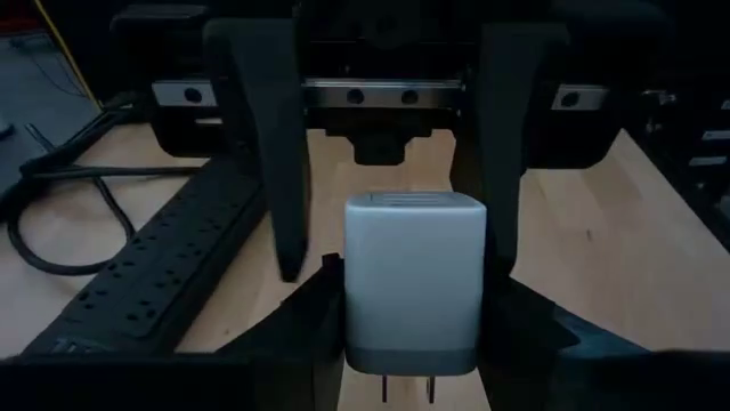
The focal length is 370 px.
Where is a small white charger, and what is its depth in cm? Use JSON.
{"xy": [413, 280], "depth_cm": 8.2}
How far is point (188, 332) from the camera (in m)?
0.296
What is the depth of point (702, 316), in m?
0.257
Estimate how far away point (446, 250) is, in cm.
8.1
